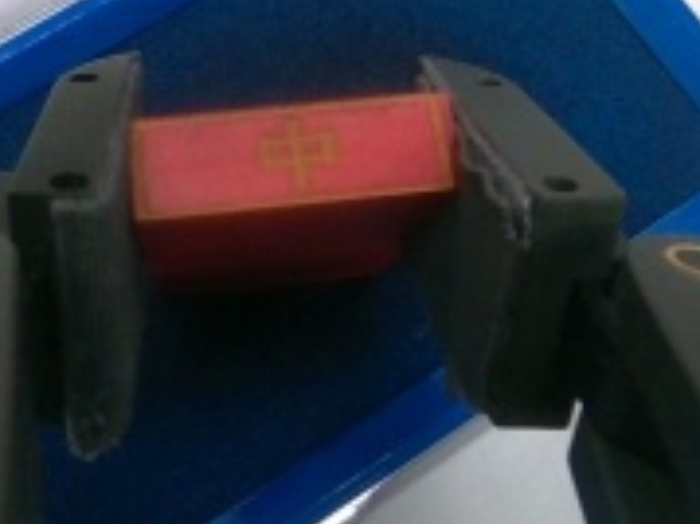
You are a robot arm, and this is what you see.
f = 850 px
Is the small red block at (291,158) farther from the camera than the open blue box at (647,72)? no
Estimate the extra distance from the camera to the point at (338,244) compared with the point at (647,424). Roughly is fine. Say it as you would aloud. twenty-five millimetres
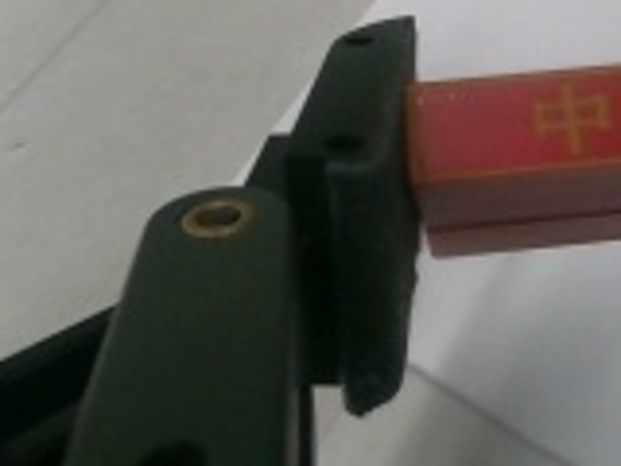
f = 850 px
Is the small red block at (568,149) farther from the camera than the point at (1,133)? no
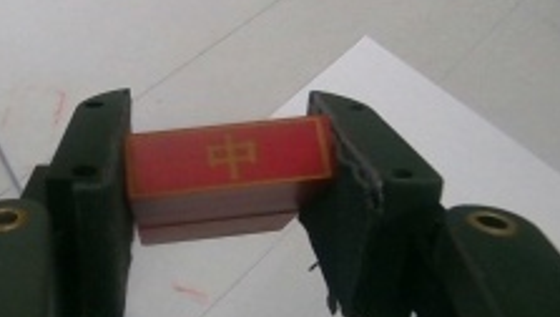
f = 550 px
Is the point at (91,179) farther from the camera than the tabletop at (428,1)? no
